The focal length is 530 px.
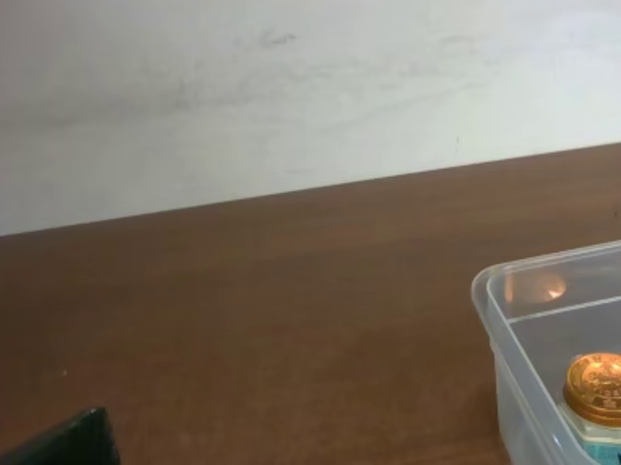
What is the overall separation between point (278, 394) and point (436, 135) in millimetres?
371

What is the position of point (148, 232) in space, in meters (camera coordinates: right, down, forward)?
(-0.175, 0.000, 0.604)

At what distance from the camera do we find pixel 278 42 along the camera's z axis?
0.556 m

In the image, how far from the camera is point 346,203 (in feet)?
1.891

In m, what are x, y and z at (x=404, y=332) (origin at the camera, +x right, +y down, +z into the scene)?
(0.068, 0.072, 0.370)

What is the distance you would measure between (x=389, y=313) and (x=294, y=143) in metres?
0.276

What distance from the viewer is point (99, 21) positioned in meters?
0.554

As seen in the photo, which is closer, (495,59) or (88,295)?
(88,295)

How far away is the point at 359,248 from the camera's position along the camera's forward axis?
0.487 m

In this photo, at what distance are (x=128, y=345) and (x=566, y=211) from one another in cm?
40.0

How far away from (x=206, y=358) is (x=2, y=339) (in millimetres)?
196

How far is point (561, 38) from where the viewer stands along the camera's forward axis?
21.32 inches

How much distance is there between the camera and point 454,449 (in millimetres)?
277

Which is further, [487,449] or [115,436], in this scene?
[115,436]

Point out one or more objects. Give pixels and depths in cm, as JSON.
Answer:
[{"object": "container", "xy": [505, 360], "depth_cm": 19.9}]

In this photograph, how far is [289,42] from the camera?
55.6cm

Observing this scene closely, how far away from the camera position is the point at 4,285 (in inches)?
21.83

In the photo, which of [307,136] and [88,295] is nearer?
[88,295]
